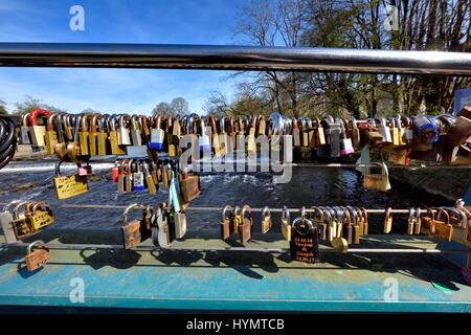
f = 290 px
Q: What is the distance between the camera and the rusty padlock at (37, 255)? Tell me briefly.
A: Depth: 0.541 m.
Q: How broad is the padlock at (304, 240)? Tell me briefly.
A: Around 0.049 m, I'd say.
Q: is the rusty padlock at (37, 255) thinner than 0.067 m across
True or false?
A: true
Q: How far into the scene is the padlock at (304, 240), counting from the camera? Tell me briefly.
A: Approximately 0.510 m.
Q: What would a ruler say the rusty padlock at (37, 255) is, lengthwise? Tell me briefly.
A: Maybe 0.057 m.
